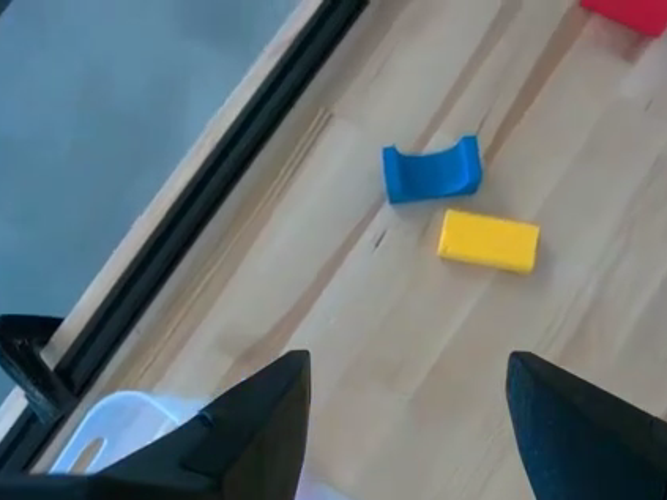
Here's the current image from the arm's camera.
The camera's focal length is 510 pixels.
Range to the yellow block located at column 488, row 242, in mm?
328 mm
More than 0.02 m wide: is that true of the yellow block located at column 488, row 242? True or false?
true
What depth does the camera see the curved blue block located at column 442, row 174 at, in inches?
13.4 in
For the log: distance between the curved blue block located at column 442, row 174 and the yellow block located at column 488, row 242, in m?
0.055 m
